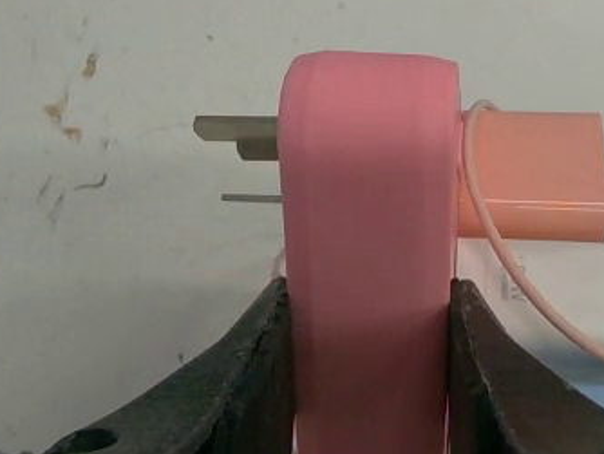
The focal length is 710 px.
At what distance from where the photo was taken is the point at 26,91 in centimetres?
35.1

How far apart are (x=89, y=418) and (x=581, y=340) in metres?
0.21

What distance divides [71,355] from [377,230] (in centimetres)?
22.2

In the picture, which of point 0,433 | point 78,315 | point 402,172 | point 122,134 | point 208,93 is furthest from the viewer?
point 208,93

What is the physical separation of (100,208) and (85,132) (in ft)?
0.13

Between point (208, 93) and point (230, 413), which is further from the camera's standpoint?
point (208, 93)

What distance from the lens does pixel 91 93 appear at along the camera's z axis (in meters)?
0.36

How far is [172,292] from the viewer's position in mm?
336

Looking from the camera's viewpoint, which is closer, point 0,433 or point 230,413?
point 230,413

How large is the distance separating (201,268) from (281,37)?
157mm

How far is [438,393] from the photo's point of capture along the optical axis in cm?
13.4

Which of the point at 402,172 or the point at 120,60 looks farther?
the point at 120,60

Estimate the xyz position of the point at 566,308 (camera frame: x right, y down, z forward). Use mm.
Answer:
(63, 19, 161)

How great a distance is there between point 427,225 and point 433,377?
32mm

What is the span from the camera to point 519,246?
0.17m

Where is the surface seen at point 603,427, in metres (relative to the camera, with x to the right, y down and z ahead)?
(0.032, 0.021, 0.072)

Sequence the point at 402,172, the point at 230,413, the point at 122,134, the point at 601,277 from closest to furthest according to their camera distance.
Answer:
the point at 230,413 → the point at 402,172 → the point at 601,277 → the point at 122,134

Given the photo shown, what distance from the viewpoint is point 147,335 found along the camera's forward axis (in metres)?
0.32

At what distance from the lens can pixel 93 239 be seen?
33.3 centimetres

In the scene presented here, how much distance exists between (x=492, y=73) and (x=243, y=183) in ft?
0.70

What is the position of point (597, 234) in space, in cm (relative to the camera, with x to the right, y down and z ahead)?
(7.8, 0.2, 17.8)

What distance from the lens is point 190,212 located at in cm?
35.5

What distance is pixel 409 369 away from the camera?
0.13 m
